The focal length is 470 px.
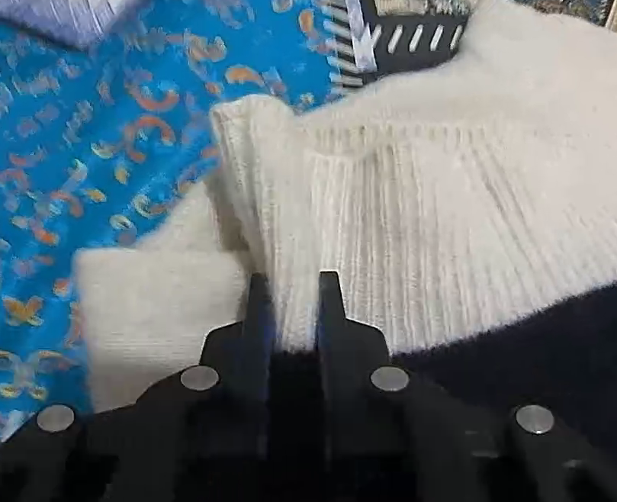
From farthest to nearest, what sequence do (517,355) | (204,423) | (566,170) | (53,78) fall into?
(53,78), (566,170), (517,355), (204,423)

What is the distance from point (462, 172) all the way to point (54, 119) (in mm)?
210

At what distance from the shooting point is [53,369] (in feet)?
0.46

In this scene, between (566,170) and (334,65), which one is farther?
(334,65)

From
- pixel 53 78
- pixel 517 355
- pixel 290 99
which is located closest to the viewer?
pixel 517 355

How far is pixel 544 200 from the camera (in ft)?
0.47

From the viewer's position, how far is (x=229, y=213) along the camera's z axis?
0.14 meters

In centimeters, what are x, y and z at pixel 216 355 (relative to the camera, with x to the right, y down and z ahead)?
(-1.8, 2.1, 9.2)

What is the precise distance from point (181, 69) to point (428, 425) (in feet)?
0.54

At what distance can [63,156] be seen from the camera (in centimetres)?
15.9

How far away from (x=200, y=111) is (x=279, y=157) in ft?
0.20

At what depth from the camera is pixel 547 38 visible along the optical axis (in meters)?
0.17

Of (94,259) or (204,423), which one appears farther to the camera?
(94,259)

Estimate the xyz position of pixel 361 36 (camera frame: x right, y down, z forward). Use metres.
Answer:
(0.024, -0.095, 0.193)

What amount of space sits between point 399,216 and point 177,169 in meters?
0.08

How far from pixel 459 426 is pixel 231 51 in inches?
6.74

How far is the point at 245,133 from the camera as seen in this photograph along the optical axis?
137mm

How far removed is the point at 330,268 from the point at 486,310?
0.05 metres

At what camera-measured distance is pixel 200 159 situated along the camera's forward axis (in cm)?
17.1

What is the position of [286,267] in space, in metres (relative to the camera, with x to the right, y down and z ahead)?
(-0.006, 0.004, 0.120)

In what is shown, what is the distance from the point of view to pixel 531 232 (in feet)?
0.45

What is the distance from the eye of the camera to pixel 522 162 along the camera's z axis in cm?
14.7

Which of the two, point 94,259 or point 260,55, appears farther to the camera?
point 260,55
